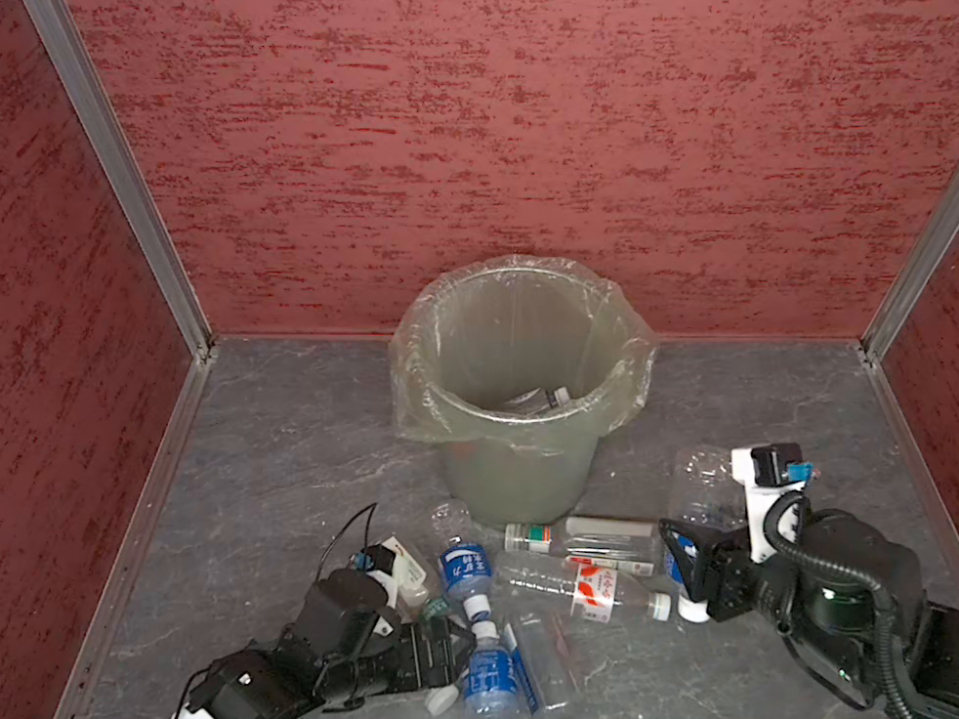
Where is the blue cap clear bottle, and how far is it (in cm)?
(545, 649), 86.7 cm
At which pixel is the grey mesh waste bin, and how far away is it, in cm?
(520, 368), 100.8 cm
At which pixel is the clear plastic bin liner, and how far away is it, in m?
(493, 356), 1.023 m
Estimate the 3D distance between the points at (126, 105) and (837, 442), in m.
1.14
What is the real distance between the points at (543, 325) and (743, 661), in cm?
50.0
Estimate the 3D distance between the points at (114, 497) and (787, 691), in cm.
95.2
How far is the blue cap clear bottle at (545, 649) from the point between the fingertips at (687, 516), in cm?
30.6
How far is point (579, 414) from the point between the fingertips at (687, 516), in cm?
17.4
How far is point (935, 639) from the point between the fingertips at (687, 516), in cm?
22.7
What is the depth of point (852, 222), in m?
1.08
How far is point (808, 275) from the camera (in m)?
1.16
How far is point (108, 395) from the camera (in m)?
1.00
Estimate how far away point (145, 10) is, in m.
0.85
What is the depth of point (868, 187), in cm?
103.3
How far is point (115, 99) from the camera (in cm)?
94.4
